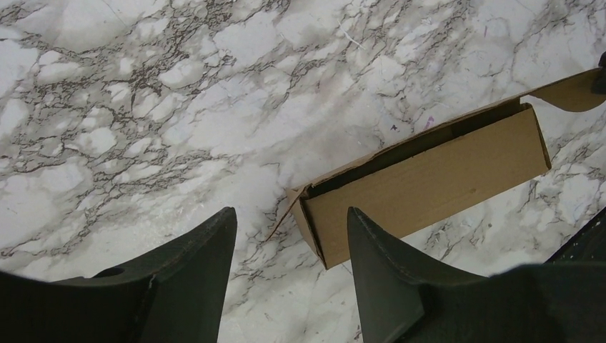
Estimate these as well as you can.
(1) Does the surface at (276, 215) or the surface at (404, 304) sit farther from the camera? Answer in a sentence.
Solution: I think the surface at (276, 215).
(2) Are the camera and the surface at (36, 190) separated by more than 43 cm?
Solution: no
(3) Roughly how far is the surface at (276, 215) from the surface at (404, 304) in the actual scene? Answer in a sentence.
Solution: My estimate is 22.4 cm.
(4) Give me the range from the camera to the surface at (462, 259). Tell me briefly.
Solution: 30.8 cm.
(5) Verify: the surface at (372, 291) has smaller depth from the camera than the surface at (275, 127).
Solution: yes
